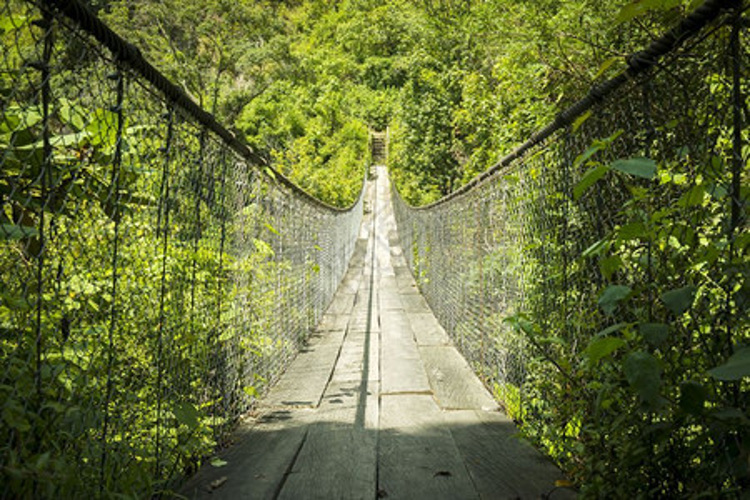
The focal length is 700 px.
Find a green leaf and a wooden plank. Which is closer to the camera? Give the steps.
Green leaf: pixel (644, 377), depth ≈ 131.0 cm
Wooden plank: pixel (400, 355), depth ≈ 351.8 cm
Compare the depths: 131.0 < 351.8
Closer to the camera: green leaf
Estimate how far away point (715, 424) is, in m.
1.257
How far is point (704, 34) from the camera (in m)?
1.358
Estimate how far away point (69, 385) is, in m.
1.456
